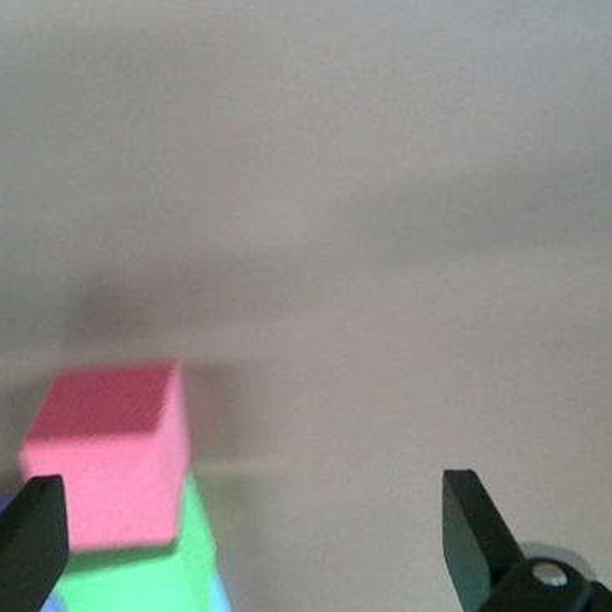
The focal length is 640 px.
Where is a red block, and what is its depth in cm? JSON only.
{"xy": [108, 429], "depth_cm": 27.0}
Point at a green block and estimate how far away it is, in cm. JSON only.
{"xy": [131, 596], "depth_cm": 29.6}
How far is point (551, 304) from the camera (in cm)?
32.0
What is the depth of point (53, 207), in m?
0.28
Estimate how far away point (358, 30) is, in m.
0.27
